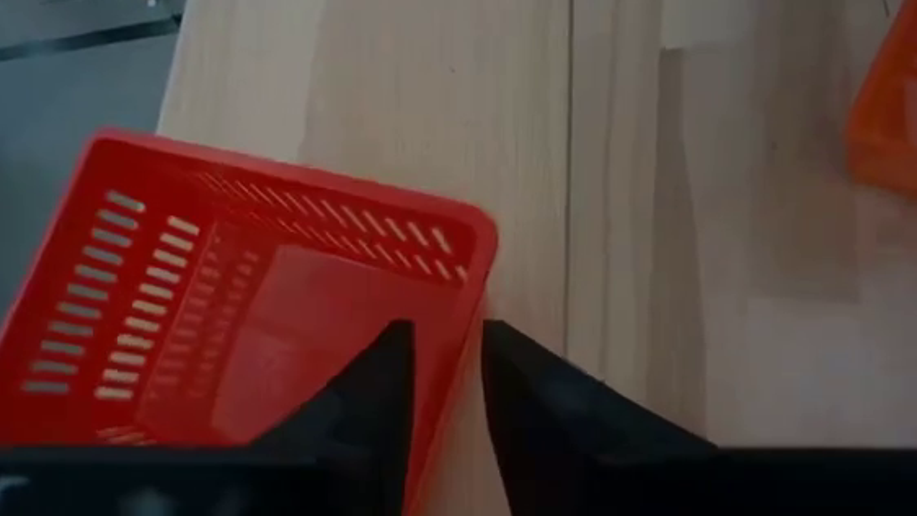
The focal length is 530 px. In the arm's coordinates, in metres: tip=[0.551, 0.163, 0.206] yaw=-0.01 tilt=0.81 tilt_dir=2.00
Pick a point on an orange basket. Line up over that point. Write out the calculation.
Orange basket: pixel (888, 113)
Spot straight below the gripper: (581, 415)
Gap right in the image ~ 0.150 m
Gap up in the image ~ 0.120 m
Image right, in the arm's axes = (cos(yaw), sin(yaw)) = (cos(-0.01), sin(-0.01)) = (1.000, -0.010)
Image up, in the arm's axes = (-sin(yaw), cos(yaw)) = (0.010, 1.000)
Move = gap right * image right + gap up * image up = 0.150 * (1.000, -0.010) + 0.120 * (0.010, 1.000) = (0.151, 0.118) m
New position = tip + move = (0.551, 0.163) + (0.151, 0.118) = (0.702, 0.281) m
Length of the move = sqrt(0.151**2 + 0.118**2) = 0.192 m
Lined up to begin with (within 0.02 m)? 0.192 >= 0.02, so no
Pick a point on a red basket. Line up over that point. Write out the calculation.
Red basket: pixel (258, 278)
Spot straight below the gripper: (581, 415)
Gap right in the image ~ -0.145 m
Gap up in the image ~ 0.068 m
Image right, in the arm's axes = (cos(yaw), sin(yaw)) = (cos(-0.01), sin(-0.01)) = (1.000, -0.010)
Image up, in the arm's axes = (-sin(yaw), cos(yaw)) = (0.010, 1.000)
Move = gap right * image right + gap up * image up = -0.145 * (1.000, -0.010) + 0.068 * (0.010, 1.000) = (-0.144, 0.069) m
New position = tip + move = (0.551, 0.163) + (-0.144, 0.069) = (0.407, 0.232) m
Length of the move = sqrt((-0.144)**2 + 0.069**2) = 0.160 m
Lined up to begin with (within 0.02 m)? 0.160 >= 0.02, so no
